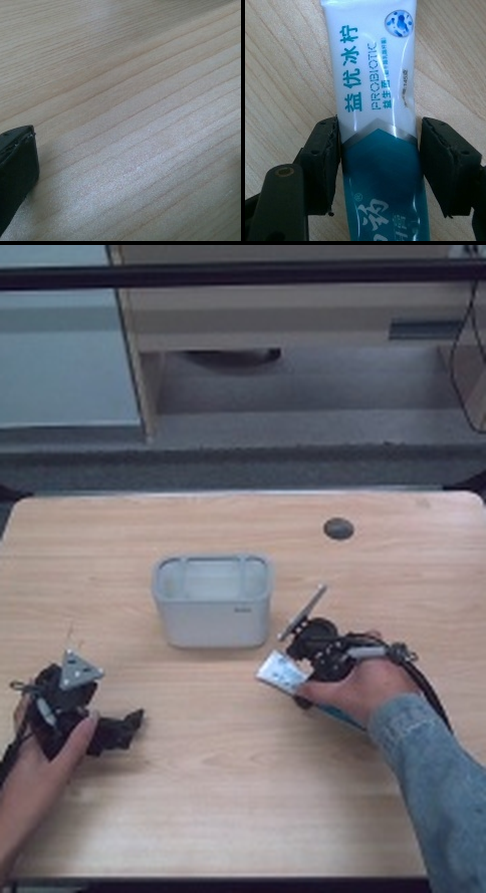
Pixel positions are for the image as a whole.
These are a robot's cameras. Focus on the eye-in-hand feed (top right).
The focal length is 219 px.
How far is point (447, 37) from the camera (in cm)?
10.8
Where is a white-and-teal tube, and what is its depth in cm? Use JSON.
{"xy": [377, 124], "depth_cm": 7.7}
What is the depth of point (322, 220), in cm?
11.1
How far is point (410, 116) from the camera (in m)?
0.078
